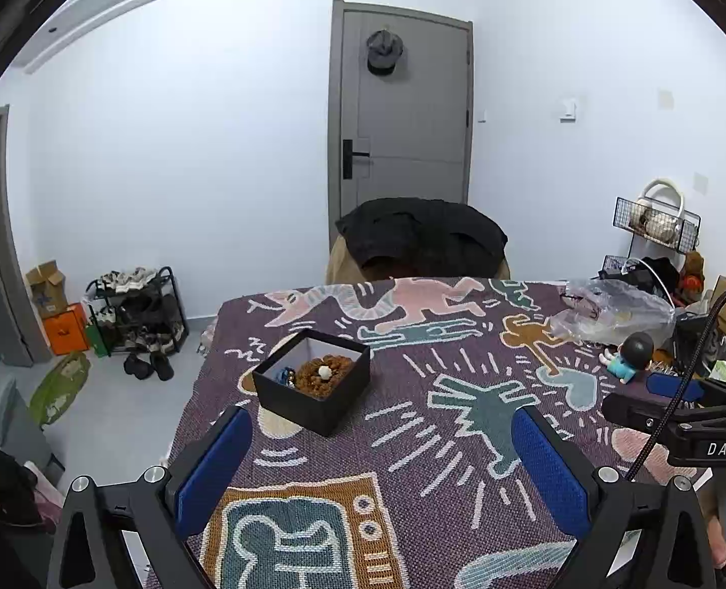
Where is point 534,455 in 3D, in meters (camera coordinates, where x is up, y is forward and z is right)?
(-0.055, 0.085, 0.059)

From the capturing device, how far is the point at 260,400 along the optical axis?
364 mm

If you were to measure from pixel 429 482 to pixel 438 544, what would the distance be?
0.073 meters

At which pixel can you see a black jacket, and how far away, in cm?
[420,239], 85.5 cm

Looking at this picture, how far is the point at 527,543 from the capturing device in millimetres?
187

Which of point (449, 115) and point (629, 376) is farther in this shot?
point (449, 115)

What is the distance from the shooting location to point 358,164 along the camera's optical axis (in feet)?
5.604

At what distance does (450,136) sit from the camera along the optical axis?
5.658 ft

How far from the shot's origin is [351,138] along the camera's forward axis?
1630 mm

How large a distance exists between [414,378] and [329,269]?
527 millimetres

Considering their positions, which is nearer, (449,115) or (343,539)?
(343,539)

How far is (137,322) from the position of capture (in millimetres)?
1555

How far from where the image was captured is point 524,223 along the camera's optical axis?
137.3 centimetres

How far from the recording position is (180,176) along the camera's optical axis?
1.506 m

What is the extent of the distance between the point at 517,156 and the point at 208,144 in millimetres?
1673

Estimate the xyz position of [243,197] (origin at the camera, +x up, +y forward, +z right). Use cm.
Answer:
(57.1, 165.5, -69.8)

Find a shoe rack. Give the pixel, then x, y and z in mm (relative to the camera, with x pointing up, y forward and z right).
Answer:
[135, 314], at (-96, 1538, -1408)

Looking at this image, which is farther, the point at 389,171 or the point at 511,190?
the point at 389,171

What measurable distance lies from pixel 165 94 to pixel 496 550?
219.3cm

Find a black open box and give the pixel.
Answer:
[313,389]
